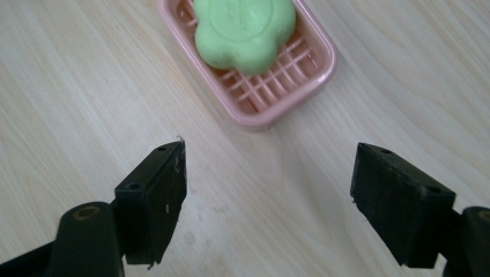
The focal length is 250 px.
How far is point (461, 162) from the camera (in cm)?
18.7
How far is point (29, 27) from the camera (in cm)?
21.7
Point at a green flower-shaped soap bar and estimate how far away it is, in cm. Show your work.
Pixel: (245, 27)
Edge pixels: (195, 36), (288, 36)
Size in pixels = 288 - 195 = 93 px
Real size ≈ 5.8 cm
Distance = focal length · real size / size in pixels = 250 · 5.8 / 93 = 15.6 cm
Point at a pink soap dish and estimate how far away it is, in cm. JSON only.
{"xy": [258, 97], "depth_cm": 18.3}
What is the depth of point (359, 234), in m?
0.19
